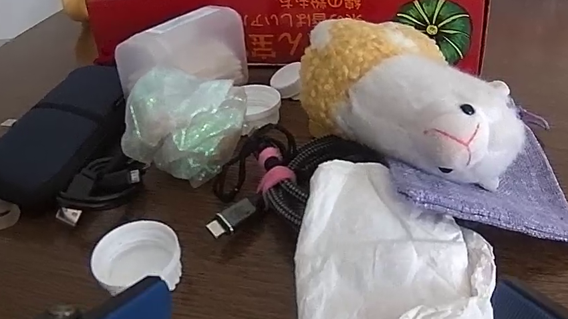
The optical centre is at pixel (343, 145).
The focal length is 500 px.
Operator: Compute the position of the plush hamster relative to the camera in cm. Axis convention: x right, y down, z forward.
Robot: 2.2, -3.4, 21.7
